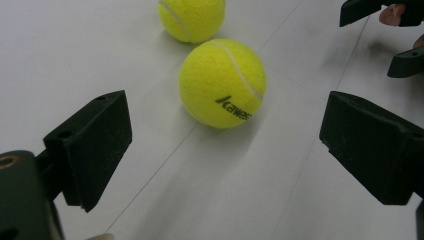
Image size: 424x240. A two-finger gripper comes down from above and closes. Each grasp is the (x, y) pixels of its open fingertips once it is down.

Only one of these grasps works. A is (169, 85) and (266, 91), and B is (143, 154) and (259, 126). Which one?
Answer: A

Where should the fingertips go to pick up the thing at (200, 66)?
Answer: [[165, 75], [274, 106]]

